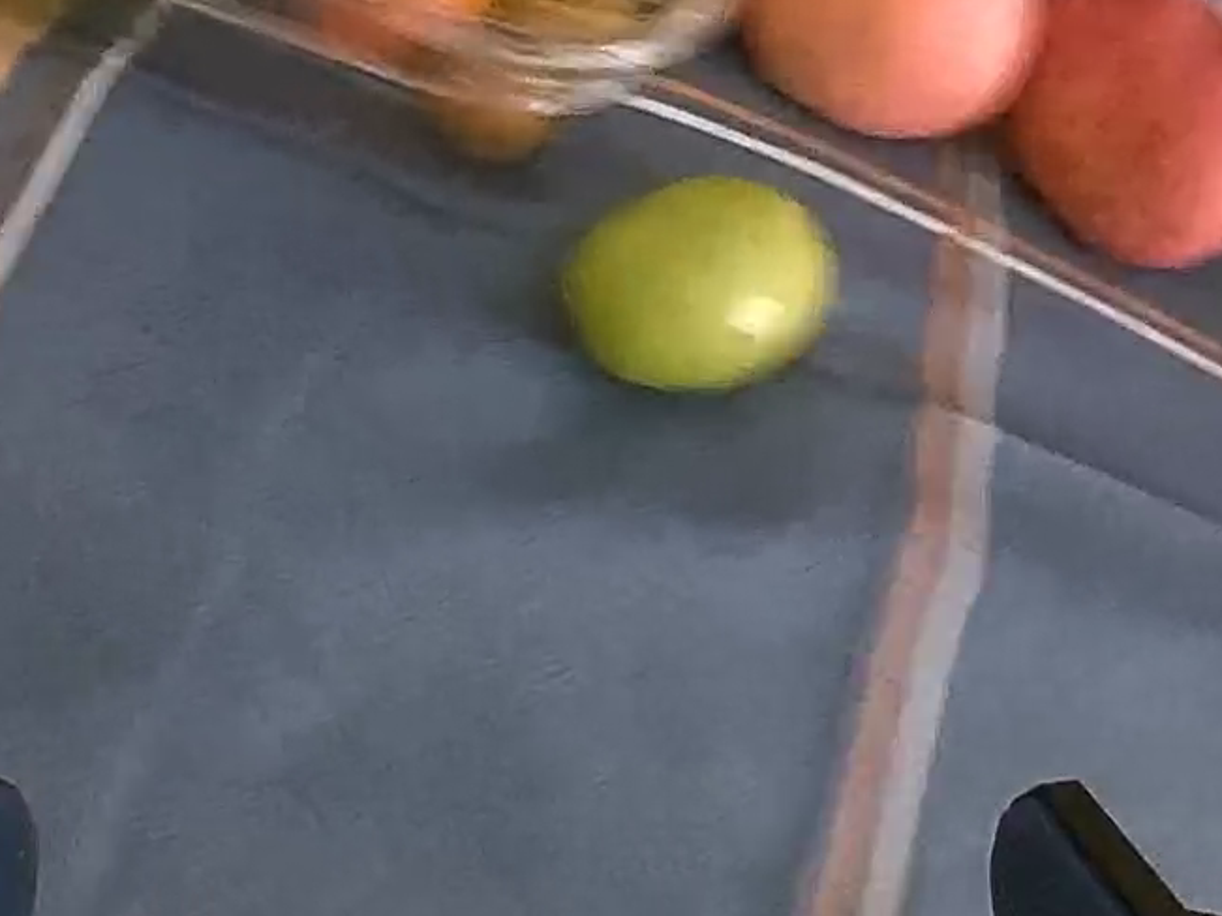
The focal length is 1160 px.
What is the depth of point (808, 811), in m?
0.197
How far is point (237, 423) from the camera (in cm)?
20.3
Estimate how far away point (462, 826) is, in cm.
18.4
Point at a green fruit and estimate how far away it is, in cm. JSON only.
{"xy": [697, 282], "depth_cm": 20.2}
